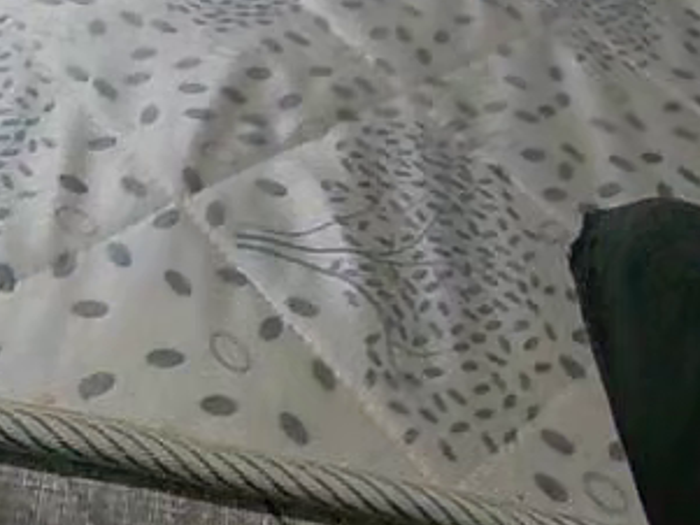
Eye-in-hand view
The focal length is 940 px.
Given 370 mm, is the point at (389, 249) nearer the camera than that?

yes

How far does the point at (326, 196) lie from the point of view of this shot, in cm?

I'd estimate 26.8 cm.

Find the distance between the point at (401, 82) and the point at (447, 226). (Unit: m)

Close to 0.061 m.

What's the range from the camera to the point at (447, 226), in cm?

Roughly 27.7 cm from the viewpoint.

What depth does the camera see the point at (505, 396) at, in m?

Roughly 0.247 m from the viewpoint.

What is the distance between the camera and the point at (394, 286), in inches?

The camera is 10.1 in from the point at (394, 286).

